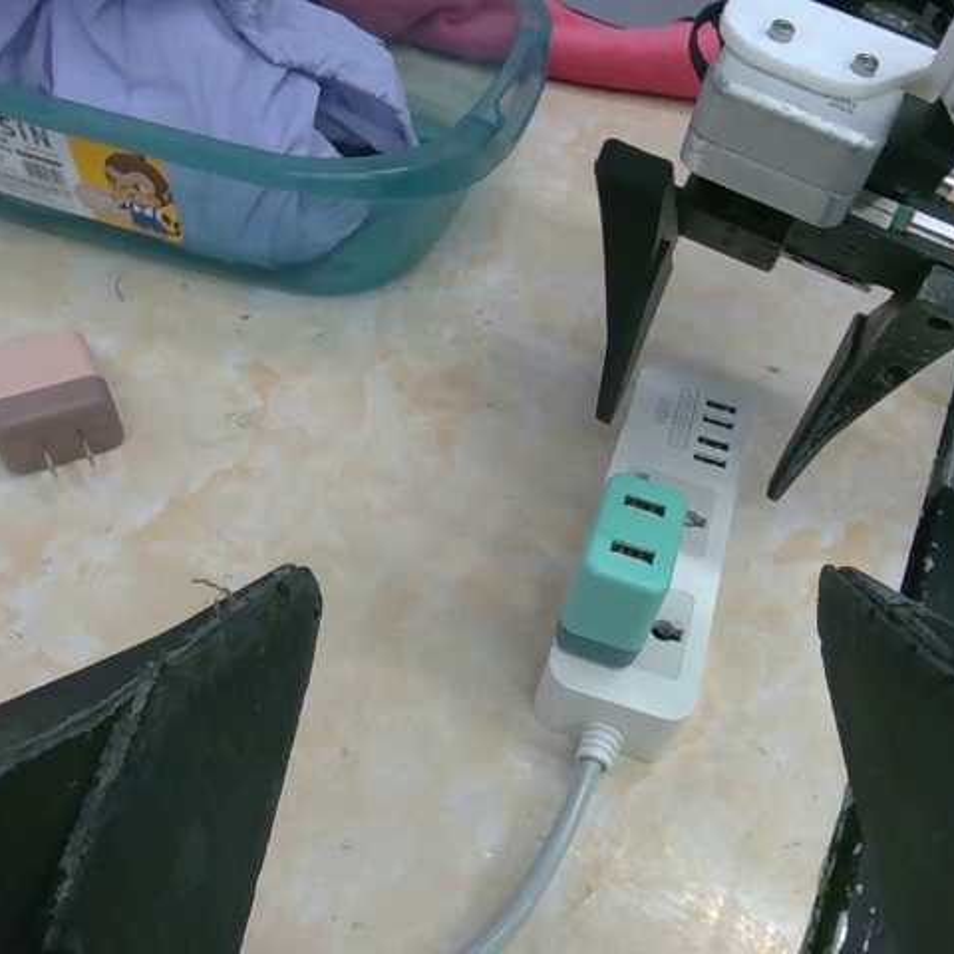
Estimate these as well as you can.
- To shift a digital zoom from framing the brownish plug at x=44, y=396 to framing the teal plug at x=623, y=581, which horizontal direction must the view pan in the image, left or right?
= right
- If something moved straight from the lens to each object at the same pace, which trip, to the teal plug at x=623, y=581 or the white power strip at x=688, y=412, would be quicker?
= the teal plug
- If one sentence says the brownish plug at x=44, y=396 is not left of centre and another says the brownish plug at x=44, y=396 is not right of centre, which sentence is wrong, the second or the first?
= the first
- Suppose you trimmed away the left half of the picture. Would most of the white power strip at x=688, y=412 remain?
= yes
